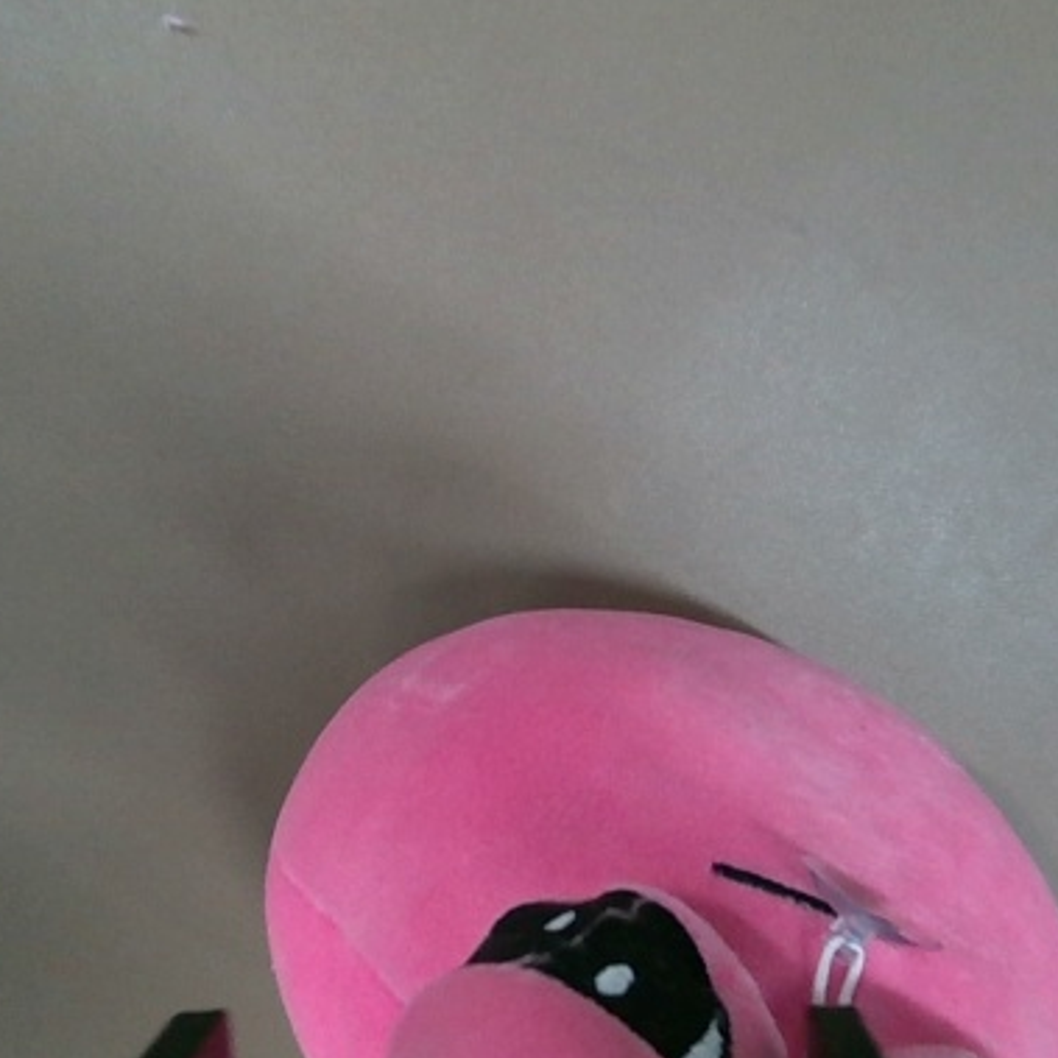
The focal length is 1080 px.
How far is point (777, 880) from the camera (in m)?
0.209
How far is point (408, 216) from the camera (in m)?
0.268
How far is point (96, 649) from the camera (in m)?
0.294
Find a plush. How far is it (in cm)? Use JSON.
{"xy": [587, 847], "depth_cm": 21.2}
